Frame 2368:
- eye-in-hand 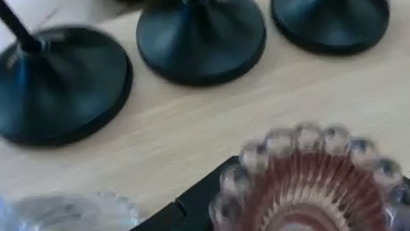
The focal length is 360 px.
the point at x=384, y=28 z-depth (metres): 0.19
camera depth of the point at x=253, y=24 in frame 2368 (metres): 0.19
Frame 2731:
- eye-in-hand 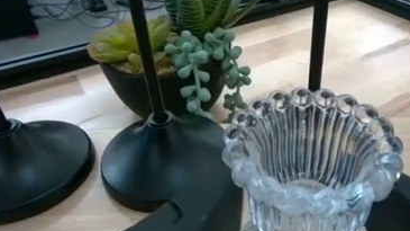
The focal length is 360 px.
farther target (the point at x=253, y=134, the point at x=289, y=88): point at x=289, y=88
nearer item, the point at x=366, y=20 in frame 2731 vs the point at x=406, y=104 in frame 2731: point at x=406, y=104 in frame 2731
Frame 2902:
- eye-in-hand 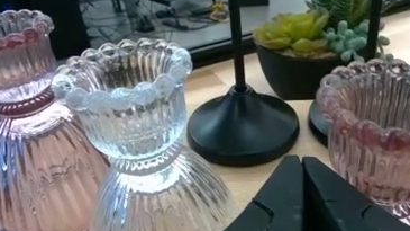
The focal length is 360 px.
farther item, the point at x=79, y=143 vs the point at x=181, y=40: point at x=181, y=40
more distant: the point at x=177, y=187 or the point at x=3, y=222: point at x=3, y=222
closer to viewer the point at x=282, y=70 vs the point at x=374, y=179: point at x=374, y=179
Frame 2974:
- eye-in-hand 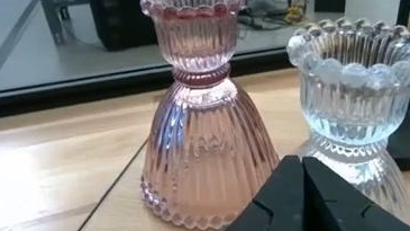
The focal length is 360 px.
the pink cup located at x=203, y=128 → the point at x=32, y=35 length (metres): 3.20
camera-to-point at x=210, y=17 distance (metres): 0.14
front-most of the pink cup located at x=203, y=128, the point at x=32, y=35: pink cup located at x=203, y=128
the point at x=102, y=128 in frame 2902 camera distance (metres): 0.11
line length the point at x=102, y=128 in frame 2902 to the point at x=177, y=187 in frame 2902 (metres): 0.04
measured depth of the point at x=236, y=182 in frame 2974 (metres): 0.16
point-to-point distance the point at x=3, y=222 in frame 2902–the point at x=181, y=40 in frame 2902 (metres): 2.78
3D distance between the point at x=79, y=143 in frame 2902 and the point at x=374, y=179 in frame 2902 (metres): 0.13
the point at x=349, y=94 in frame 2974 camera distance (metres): 0.09
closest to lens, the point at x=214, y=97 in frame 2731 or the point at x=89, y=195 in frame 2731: point at x=89, y=195 in frame 2731
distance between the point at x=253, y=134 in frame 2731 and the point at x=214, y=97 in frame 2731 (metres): 0.19
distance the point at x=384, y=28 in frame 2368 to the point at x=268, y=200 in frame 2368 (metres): 0.16
